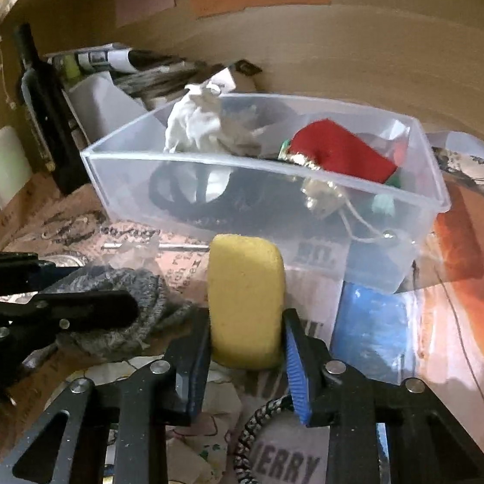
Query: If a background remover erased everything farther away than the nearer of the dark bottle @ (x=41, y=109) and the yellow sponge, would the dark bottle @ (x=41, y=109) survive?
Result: no
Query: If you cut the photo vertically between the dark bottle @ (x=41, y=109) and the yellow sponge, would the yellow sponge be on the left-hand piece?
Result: no
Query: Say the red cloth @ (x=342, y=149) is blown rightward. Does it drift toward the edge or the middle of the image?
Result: the edge
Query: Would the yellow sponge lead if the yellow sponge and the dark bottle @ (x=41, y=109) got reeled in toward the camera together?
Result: yes
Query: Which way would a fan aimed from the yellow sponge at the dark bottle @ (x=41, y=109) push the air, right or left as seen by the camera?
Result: left
